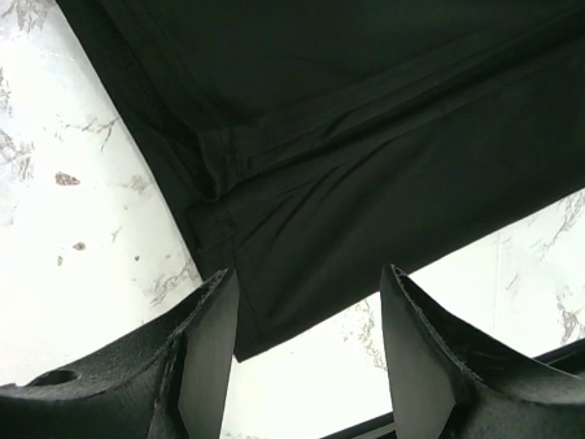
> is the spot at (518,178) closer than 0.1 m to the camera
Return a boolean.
false
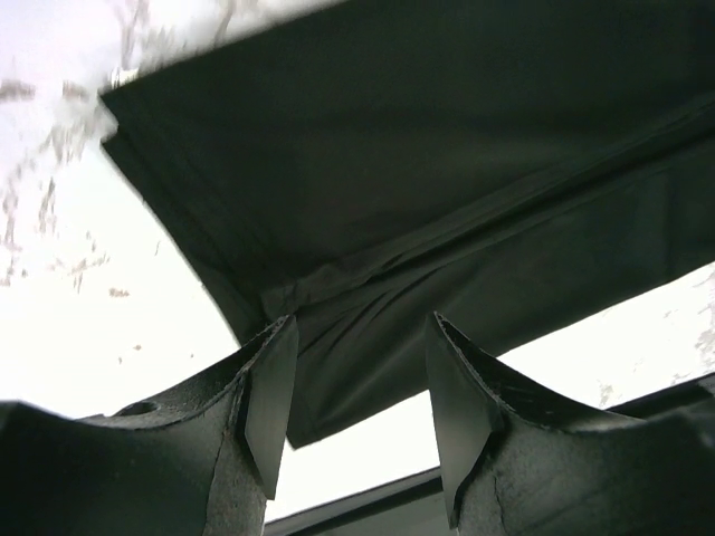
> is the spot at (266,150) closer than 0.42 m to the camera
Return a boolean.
true
